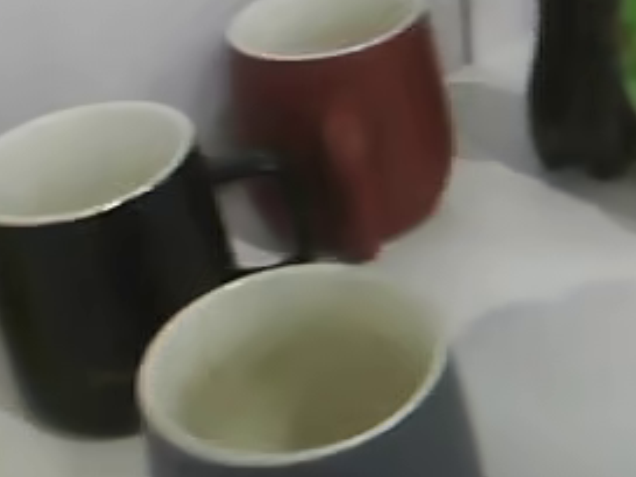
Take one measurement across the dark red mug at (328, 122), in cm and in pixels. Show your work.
Actual size ≈ 8.8 cm
Endpoints: (233, 141), (446, 99)
Apparent size = √((446 − 233)² + (141 − 99)²) = 217 px
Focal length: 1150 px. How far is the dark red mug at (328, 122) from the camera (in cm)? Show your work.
Distance = focal length × actual size ÷ apparent size = 1150 × 8.8 ÷ 217 = 46.6 cm
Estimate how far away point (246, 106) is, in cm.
45.4
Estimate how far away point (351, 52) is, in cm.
42.7
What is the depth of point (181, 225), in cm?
37.8
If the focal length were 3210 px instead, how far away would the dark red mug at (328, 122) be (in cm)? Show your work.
Distance = focal length × actual size ÷ apparent size = 3210 × 8.8 ÷ 217 = 130.2 cm
